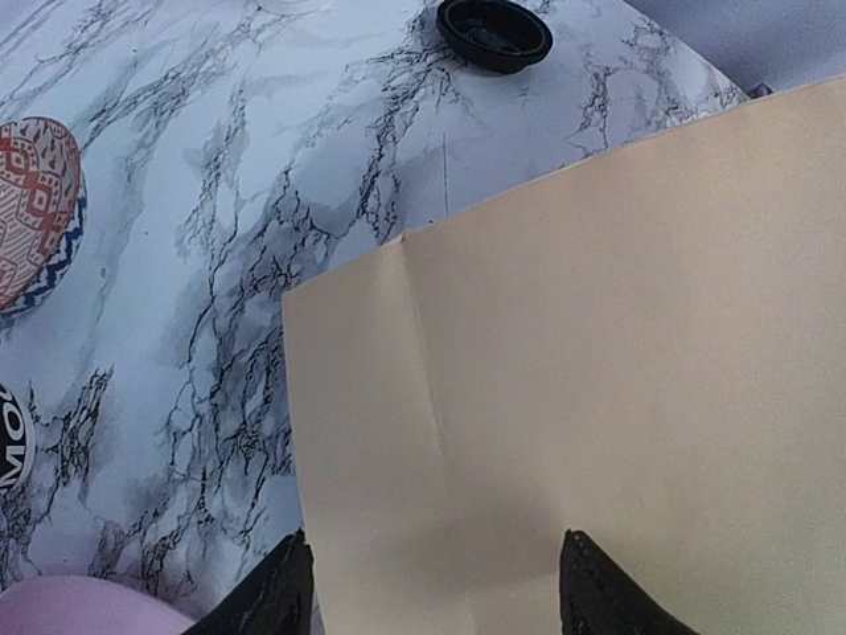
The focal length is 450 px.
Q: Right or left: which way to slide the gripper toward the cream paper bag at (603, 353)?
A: Right.
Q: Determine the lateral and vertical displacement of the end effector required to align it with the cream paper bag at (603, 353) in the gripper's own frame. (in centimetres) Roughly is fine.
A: Right: 4 cm / up: 4 cm.
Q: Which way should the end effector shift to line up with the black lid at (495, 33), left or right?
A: Right.
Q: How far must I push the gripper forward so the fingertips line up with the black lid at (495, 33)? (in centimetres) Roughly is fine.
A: 31 cm.
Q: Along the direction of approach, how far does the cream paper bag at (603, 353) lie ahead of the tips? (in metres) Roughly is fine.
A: 0.02 m.
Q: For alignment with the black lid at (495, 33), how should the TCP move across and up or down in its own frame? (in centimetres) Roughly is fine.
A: Right: 5 cm / up: 17 cm.
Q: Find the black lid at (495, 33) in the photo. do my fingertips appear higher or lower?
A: Lower.
